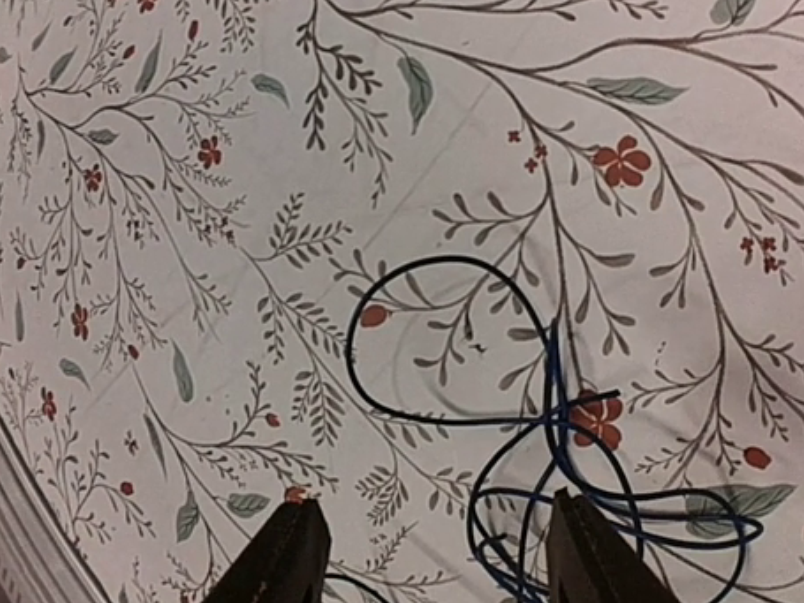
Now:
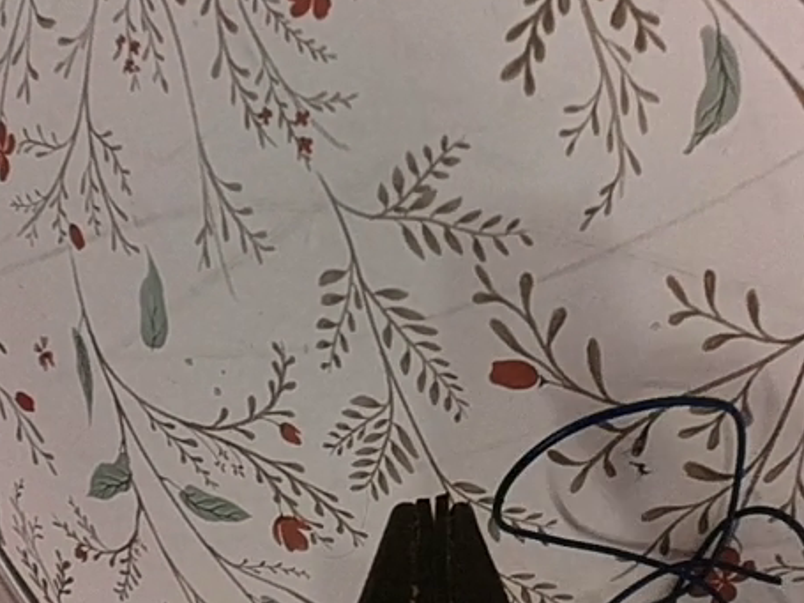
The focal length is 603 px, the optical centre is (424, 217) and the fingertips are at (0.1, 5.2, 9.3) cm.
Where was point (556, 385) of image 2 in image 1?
[399, 311]
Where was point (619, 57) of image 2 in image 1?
[360, 104]
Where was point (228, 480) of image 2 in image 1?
[250, 476]
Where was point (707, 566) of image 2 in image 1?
[569, 409]
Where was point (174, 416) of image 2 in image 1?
[209, 444]
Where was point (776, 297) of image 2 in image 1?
[508, 188]
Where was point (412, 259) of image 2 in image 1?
[297, 271]
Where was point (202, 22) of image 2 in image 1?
[165, 193]
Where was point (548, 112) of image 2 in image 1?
[335, 154]
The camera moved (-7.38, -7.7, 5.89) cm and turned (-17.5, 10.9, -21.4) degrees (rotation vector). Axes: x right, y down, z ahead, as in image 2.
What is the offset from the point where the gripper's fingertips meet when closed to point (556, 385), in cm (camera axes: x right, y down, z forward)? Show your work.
Same point in image 1: (399, 311)
Lens distortion: small
With the camera's turn undone = (399, 311) rotated by (17.5, -10.9, 21.4) degrees = (284, 91)
Shift in y = 91 − 385 = -294 px
Pixels from centre = 91 − 217 = -126 px
Depth = (focal length × move down − pixels from centre × move ahead) / shift = (603 × (-7.7) − (-126) × 5.89) / (-294) = (-4643.1 − (-742.14)) / (-294) = -3900.96 / (-294) = 13.3 cm
Right of the camera ≈ 3.0 cm
Down from the camera ≈ 3.9 cm
Offset = (right, down, depth) − fingertips = (3.0, 3.9, 13.3) − (0.1, 5.2, 9.3) = (2.9, -1.3, 4.0) cm
If I closed now, would that point be between the fingertips? no
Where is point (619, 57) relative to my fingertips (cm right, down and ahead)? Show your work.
Same point in image 1: (360, 104)
Lens distortion: small
With the camera's turn undone = (360, 104) rotated by (17.5, -10.9, 21.4) degrees = (319, -152)
Shift in x = 319 − 619 = -300 px
Pixels from centre = 319 − 424 = -105 px
Depth = (focal length × move right − pixels from centre × move ahead) / shift = (603 × (-7.38) − (-105) × 5.89) / (-300) = (-4450.14 − (-618.45)) / (-300) = -3831.69 / (-300) = 12.8 cm
Right of the camera ≈ 4.4 cm
Down from the camera ≈ -3.6 cm
Offset = (right, down, depth) − fingertips = (4.4, -3.6, 12.8) − (0.1, 5.2, 9.3) = (4.3, -8.8, 3.5) cm
If I closed now, would that point be between the fingertips? no
